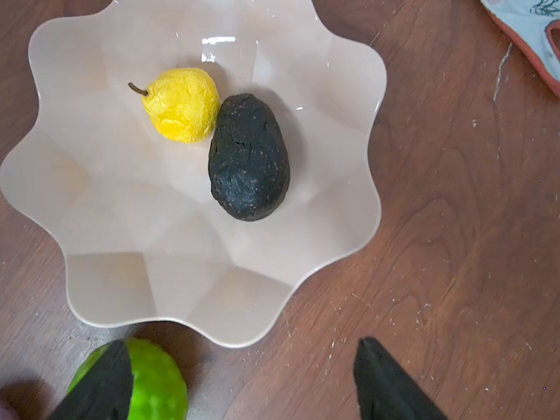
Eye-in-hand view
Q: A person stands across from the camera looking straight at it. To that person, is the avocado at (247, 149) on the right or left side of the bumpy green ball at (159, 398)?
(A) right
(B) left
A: B
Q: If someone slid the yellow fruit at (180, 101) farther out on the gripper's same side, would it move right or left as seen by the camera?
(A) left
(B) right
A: A
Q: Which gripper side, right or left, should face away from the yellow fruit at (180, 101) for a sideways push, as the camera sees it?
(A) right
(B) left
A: A
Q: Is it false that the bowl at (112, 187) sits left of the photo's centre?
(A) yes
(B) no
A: B
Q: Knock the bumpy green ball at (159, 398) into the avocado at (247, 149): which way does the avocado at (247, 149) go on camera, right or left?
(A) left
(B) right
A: B
